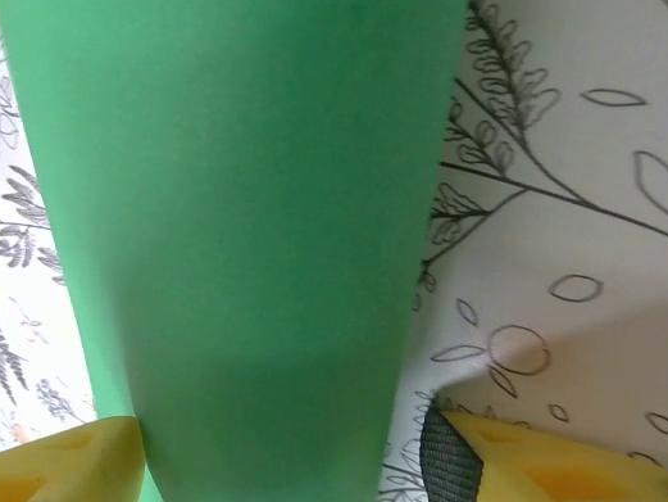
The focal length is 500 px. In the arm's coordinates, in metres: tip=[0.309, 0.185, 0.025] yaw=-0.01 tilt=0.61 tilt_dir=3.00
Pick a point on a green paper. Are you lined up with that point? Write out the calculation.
Green paper: pixel (233, 98)
Going straight down, the gripper lands at: (285, 435)
Gap right in the image ≈ 0.001 m
Gap up in the image ≈ 0.061 m
Image right, in the arm's axes = (cos(yaw), sin(yaw)) = (cos(-0.01), sin(-0.01)) = (1.000, -0.010)
Image up, in the arm's axes = (-sin(yaw), cos(yaw)) = (0.010, 1.000)
Move = gap right × image right + gap up × image up = 0.001 × (1.000, -0.010) + 0.061 × (0.010, 1.000) = (0.002, 0.061) m
Target = tip + move = (0.309, 0.185) + (0.002, 0.061) = (0.311, 0.246) m
Distance to move = √(0.002² + 0.061²) = 0.061 m
Lined up (within 0.02 m)? 0.061 ≥ 0.02, so no
